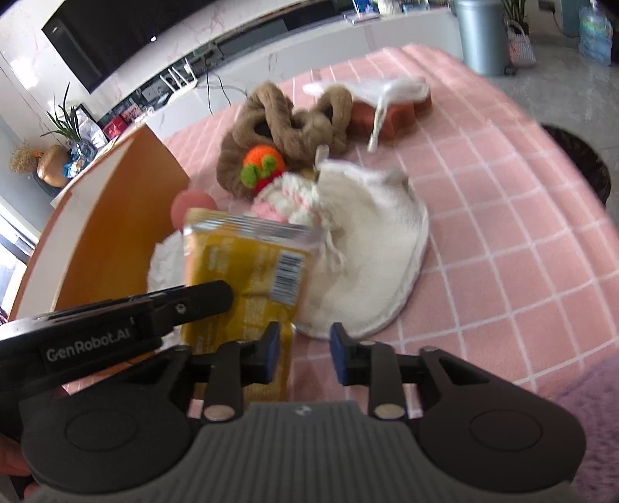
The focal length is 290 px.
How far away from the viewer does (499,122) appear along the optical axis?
0.246 meters

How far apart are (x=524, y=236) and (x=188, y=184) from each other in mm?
431

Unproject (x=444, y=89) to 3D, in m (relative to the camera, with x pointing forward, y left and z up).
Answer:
(0.311, -0.189, 0.235)

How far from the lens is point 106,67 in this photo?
1.111 metres

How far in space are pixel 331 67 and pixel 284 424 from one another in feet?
1.946

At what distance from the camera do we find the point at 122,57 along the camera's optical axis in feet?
3.582

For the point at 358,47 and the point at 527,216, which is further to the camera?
the point at 358,47

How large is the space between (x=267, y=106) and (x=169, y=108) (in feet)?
4.633

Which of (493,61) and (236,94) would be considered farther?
(236,94)

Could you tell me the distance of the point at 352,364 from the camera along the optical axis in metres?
0.091

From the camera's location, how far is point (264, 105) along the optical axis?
0.306 meters

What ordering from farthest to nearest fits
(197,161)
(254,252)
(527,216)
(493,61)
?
(493,61), (197,161), (527,216), (254,252)

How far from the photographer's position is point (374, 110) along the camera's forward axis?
10.66 inches

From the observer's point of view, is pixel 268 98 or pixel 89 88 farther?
pixel 89 88

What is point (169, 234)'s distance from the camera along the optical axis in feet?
1.109

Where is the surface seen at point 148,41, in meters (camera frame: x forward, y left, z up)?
(1.053, 0.858, 1.204)

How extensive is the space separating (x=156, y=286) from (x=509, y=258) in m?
0.306

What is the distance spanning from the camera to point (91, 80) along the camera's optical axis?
45.23 inches

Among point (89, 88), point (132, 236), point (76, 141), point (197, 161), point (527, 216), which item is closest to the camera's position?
point (527, 216)

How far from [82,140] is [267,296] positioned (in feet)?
7.200

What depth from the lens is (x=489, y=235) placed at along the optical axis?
0.194 metres

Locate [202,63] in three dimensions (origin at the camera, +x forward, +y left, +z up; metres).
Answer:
(1.283, 0.583, 1.122)

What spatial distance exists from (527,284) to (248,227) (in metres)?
0.195
